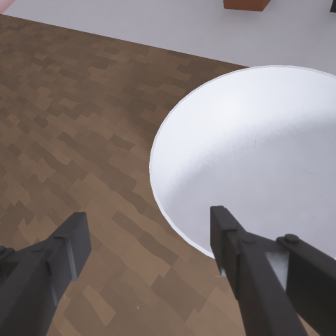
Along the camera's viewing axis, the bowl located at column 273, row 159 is 10.0 inches out.
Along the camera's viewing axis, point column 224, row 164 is 10.6 inches out.
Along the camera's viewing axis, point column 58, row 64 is 19.5 inches out.
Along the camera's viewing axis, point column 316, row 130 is 9.2 inches out.
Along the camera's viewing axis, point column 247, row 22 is 62.8 inches out.
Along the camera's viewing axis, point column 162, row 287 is 9.2 inches out.
